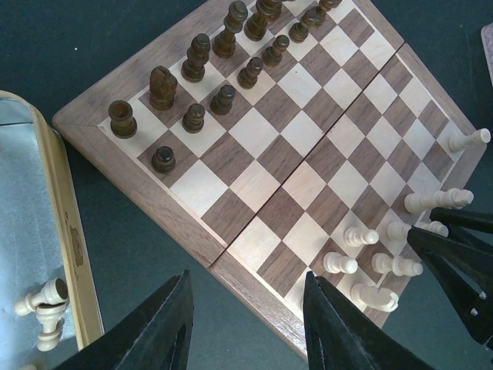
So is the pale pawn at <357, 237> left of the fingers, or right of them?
Right
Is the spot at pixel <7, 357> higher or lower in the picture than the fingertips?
Lower
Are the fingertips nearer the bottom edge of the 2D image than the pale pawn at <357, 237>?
Yes
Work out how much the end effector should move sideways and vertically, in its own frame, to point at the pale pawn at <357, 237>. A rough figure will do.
Right: 0.08m; down: 0.07m
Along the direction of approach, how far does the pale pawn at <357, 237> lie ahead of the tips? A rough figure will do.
About 0.13m
